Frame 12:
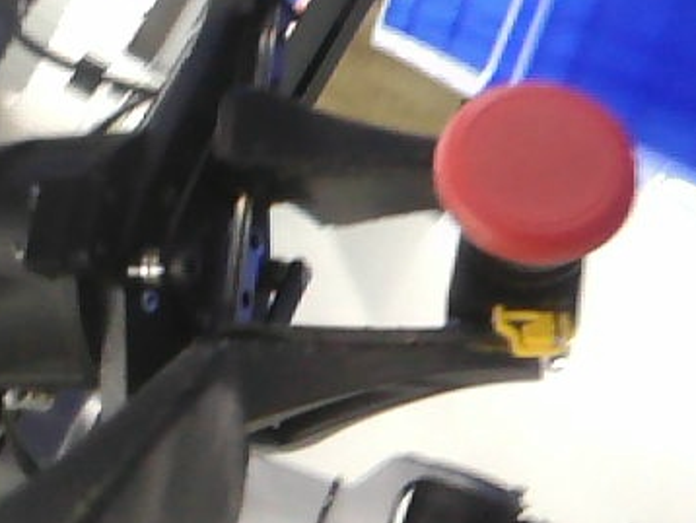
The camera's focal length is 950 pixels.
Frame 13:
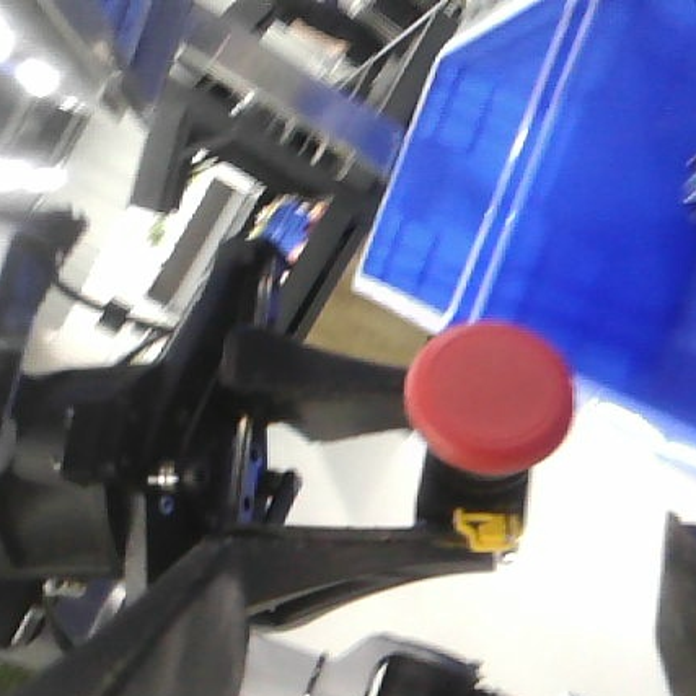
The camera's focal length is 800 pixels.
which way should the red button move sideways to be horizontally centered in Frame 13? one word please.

Left

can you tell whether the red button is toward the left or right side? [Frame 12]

Right

